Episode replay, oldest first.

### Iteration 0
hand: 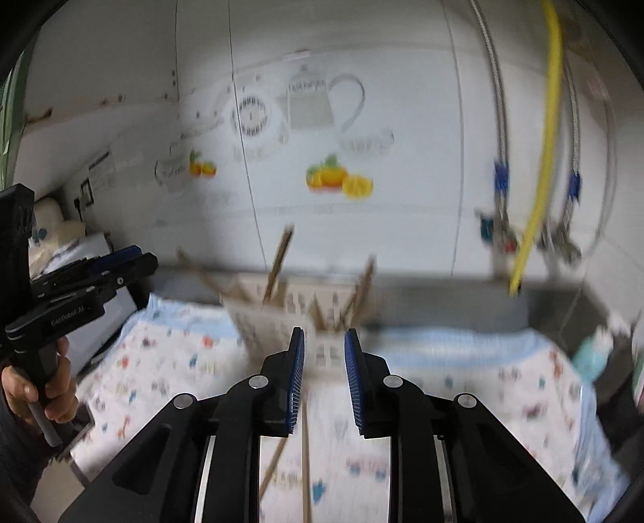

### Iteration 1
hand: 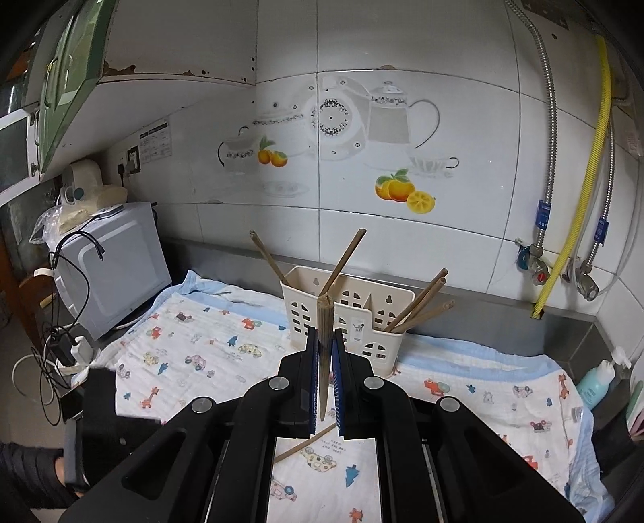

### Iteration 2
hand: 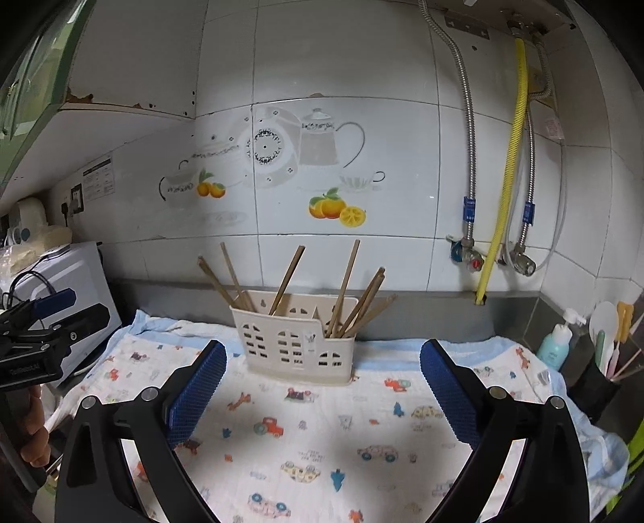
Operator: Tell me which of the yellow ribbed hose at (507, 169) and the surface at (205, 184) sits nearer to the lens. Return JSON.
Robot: {"result": "yellow ribbed hose at (507, 169)"}
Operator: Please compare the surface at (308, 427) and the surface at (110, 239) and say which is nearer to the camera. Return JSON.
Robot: {"result": "surface at (308, 427)"}
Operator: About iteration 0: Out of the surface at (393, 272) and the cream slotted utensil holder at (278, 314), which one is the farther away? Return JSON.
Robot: {"result": "surface at (393, 272)"}
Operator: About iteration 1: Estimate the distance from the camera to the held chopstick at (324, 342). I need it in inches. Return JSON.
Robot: {"result_in": 4.6}
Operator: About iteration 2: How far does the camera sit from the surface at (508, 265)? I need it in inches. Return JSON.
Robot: {"result_in": 16.6}
